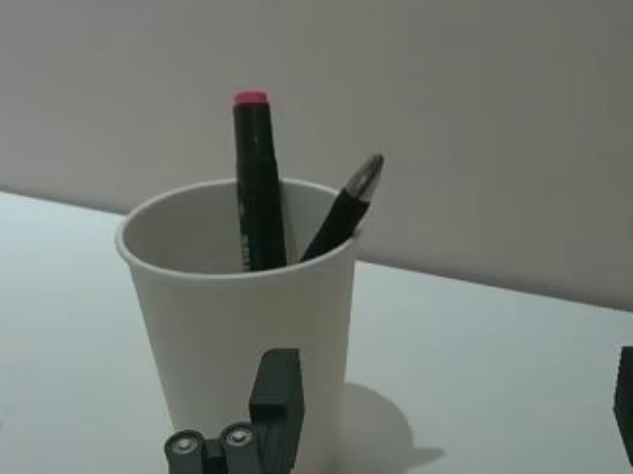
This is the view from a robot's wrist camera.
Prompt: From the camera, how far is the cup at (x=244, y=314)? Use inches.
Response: ~10.0 in

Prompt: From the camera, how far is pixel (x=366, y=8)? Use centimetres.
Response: ~43.2 cm

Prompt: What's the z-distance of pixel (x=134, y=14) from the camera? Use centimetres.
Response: ~51.1 cm

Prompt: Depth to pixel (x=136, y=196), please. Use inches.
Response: ~22.9 in

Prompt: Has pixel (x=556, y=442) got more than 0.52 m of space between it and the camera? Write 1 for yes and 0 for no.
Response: 0

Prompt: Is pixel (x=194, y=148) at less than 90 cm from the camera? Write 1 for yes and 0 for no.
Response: 1

